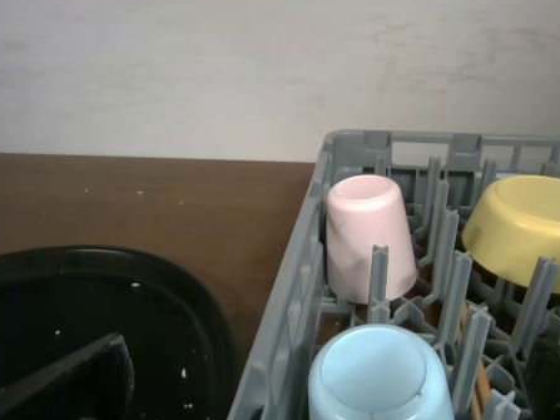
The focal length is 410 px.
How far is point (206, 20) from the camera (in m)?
0.555
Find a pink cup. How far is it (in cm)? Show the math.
Position in the image: (366, 213)
Opposite edges: (328, 244), (408, 232)
Apparent size = √((408 − 328)² + (244 − 232)²) = 81 px
Actual size ≈ 6.3 cm
Depth = focal length × actual size / apparent size = 410 × 6.3 / 81 = 31.9 cm
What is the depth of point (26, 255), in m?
0.396
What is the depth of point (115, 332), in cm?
33.0
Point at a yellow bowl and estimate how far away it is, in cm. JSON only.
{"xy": [541, 216], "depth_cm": 29.4}
